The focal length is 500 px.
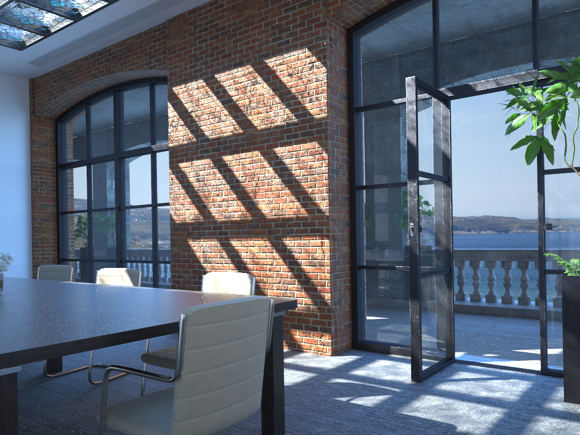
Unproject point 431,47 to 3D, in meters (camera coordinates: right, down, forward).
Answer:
(1.35, -1.82, 4.80)

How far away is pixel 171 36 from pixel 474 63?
149 inches

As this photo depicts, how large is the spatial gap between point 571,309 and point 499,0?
275 cm

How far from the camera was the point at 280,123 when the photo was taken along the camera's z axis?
532 centimetres

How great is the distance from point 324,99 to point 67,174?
5803mm

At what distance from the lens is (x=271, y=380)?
295 cm

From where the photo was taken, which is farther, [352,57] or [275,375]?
[352,57]

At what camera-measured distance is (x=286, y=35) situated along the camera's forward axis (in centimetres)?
525

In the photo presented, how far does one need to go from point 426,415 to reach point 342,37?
12.4 feet

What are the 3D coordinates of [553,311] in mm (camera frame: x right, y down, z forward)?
(2196, 619, 4180)

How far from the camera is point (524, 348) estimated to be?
204 inches

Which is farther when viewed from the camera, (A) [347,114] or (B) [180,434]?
(A) [347,114]

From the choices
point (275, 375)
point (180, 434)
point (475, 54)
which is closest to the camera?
point (180, 434)

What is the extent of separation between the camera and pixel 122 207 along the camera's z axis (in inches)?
307

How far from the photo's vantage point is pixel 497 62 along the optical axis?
4429mm

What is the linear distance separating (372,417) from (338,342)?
1786 millimetres

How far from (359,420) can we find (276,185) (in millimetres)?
2810

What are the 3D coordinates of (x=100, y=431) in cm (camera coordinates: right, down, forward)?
(-85, 87, 225)

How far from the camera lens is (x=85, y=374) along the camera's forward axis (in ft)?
14.6

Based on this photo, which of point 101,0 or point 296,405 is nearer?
point 296,405

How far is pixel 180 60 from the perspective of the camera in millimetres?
6276

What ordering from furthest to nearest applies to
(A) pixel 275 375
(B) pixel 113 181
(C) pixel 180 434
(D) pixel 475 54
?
(B) pixel 113 181, (D) pixel 475 54, (A) pixel 275 375, (C) pixel 180 434

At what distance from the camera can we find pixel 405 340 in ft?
16.4
